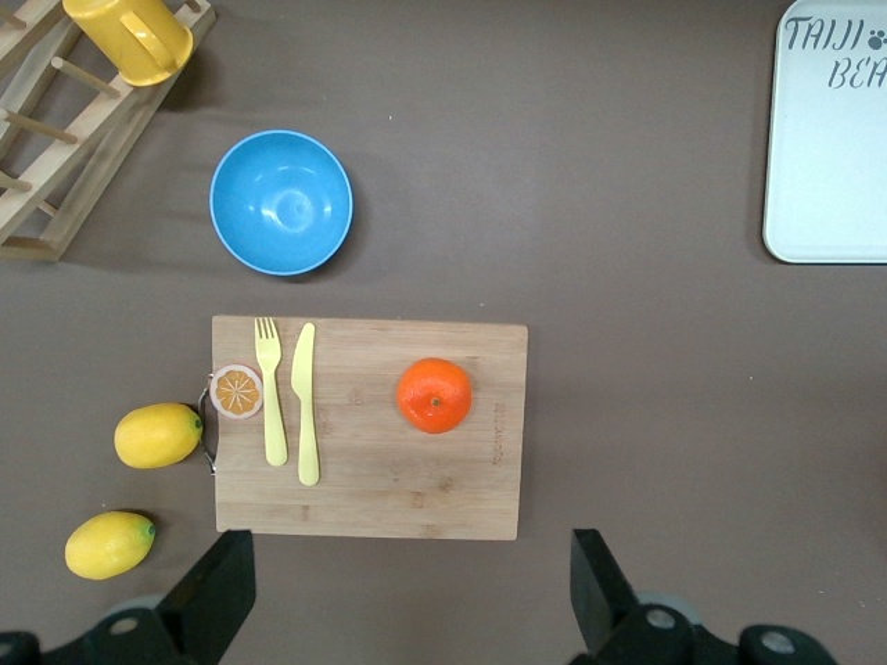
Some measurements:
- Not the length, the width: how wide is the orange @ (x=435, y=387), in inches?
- About 2.8 inches.
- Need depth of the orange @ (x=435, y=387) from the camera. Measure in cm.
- I'd estimate 51.2 centimetres.
